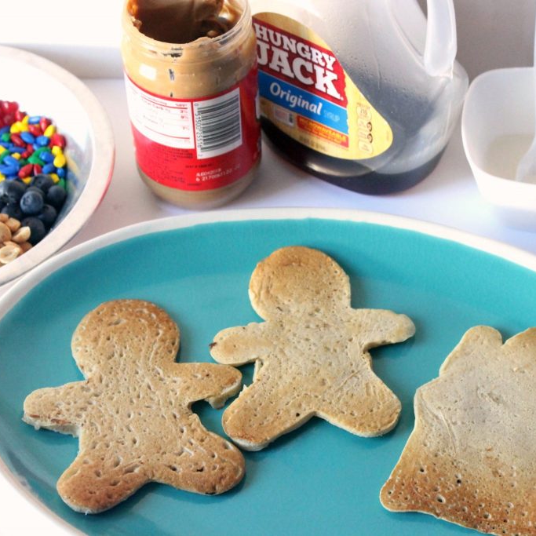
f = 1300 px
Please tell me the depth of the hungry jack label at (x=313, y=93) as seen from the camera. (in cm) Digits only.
82.8

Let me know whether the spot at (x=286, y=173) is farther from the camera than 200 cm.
No

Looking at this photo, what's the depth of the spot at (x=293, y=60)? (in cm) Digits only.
82.2

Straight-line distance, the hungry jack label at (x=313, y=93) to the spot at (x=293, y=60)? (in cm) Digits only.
2.4

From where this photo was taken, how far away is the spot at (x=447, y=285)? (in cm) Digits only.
79.6

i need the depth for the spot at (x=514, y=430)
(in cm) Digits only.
71.8

